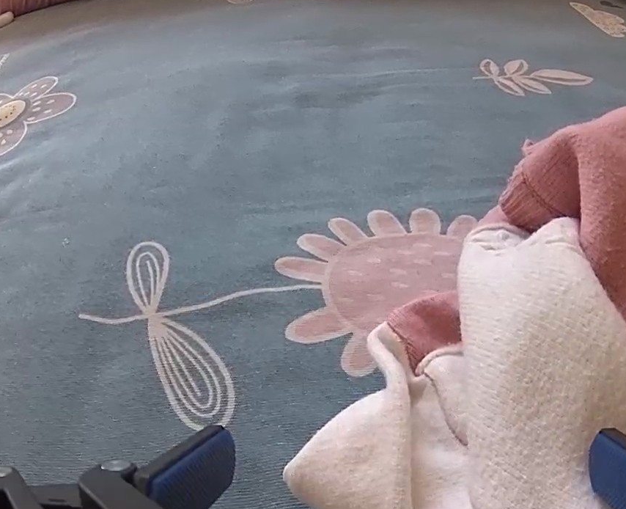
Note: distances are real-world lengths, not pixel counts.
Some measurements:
Determine the distance from the point at (x=234, y=331) to the point at (x=409, y=103). Roughly is fine.

I'd say 27 cm.

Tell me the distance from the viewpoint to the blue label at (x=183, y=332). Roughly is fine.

I can't spot any blue label.

Which is the far one, the blue flowered bedsheet at (x=273, y=116) or the point at (x=135, y=448)?

It's the blue flowered bedsheet at (x=273, y=116).

